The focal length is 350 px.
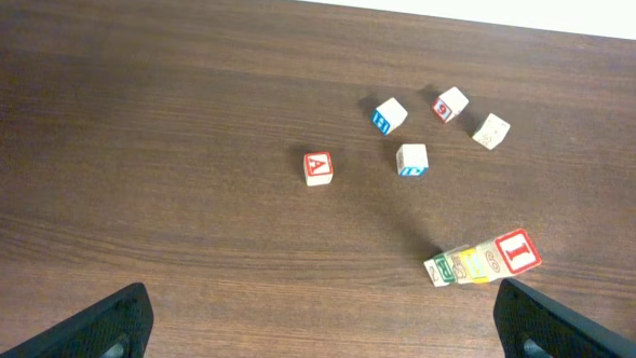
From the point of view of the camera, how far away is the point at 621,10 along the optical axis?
522 millimetres

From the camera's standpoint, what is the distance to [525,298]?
82mm

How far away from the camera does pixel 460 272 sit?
33.7cm

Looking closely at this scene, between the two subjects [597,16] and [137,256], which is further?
[597,16]

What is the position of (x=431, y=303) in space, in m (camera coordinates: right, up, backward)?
(0.131, -0.143, -0.400)

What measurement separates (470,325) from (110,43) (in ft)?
1.96

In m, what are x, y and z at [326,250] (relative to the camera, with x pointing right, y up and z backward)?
(0.010, -0.084, -0.413)

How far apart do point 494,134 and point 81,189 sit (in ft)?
1.69

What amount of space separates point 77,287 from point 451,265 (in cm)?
39.6

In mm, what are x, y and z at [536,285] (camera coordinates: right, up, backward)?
(264, -129, -415)

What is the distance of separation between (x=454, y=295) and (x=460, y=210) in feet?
0.35

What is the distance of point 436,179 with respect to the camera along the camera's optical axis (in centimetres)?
45.6

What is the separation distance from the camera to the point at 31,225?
15.71 inches

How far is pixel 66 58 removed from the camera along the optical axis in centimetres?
48.2

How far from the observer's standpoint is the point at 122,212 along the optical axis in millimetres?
412

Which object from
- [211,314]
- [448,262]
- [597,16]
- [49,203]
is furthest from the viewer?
[597,16]

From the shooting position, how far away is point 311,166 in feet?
1.37

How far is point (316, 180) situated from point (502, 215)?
0.24 metres

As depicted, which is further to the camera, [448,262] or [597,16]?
[597,16]

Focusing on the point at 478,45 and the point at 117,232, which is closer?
the point at 117,232

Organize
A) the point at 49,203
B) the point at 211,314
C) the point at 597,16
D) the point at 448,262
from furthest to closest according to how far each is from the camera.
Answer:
the point at 597,16 → the point at 49,203 → the point at 211,314 → the point at 448,262

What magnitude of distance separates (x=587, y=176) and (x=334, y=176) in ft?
1.17

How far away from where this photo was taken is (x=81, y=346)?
0.07m
